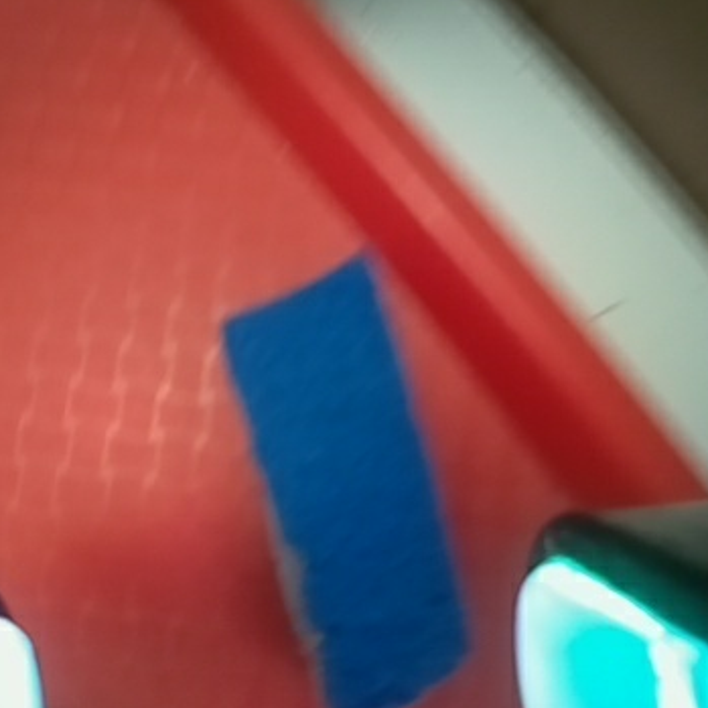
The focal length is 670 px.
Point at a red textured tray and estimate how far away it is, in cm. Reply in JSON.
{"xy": [3, 136], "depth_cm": 13.2}
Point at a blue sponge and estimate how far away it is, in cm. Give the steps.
Pixel: (313, 360)
Endpoints: (298, 292), (403, 705)
Span in the image = √((403 - 298)² + (705 - 292)²) = 426 px
Physical span ≈ 7.9 cm
Distance = focal length × physical span / span in the image = 670 × 7.9 / 426 = 12.4 cm
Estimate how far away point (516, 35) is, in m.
0.14
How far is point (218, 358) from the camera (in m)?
0.13
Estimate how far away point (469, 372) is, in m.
0.13
